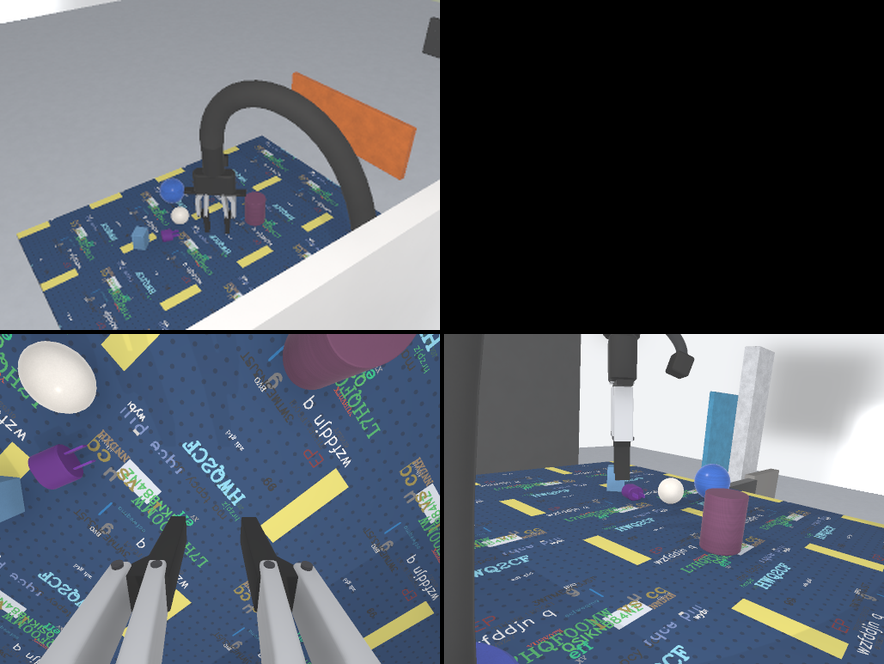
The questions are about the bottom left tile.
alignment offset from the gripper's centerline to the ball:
9.3 centimetres to the left; 8.9 centimetres up
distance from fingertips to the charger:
12.8 centimetres
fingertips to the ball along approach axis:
2.8 centimetres
